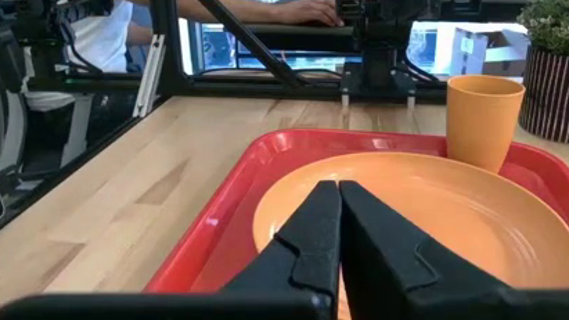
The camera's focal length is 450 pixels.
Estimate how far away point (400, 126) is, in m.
0.65
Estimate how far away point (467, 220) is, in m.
0.41
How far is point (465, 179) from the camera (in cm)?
44.0
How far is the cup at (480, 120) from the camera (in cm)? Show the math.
Actual span ≈ 7.1 cm
Opposite edges: (447, 113), (514, 129)
Apparent span = √((514 - 447)² + (129 - 113)²) = 69 px
Depth = focal length × actual span / apparent span = 450 × 7.1 / 69 = 46.3 cm
